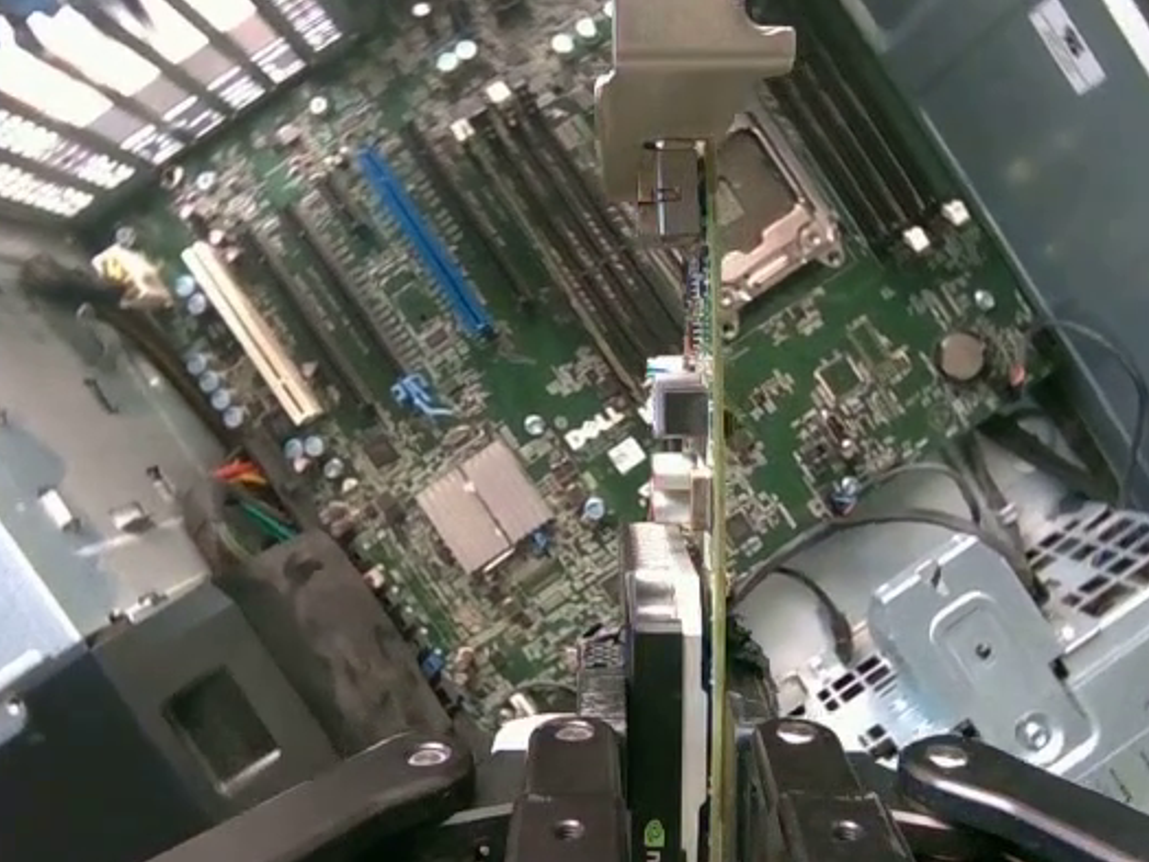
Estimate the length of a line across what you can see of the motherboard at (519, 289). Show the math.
Actual span ≈ 30.7 cm
Edges: (279, 456), (867, 49)
Span in the image = √((867 − 279)² + (456 − 49)²) = 715 px
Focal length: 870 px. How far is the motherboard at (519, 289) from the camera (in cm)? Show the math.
Distance = focal length × actual span ÷ span in the image = 870 × 30.7 ÷ 715 = 37.4 cm
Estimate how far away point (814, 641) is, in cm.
39.3
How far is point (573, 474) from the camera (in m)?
0.376
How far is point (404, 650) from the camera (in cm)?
34.8
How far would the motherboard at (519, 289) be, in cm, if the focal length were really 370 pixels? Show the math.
Distance = focal length × actual span ÷ span in the image = 370 × 30.7 ÷ 715 = 15.9 cm
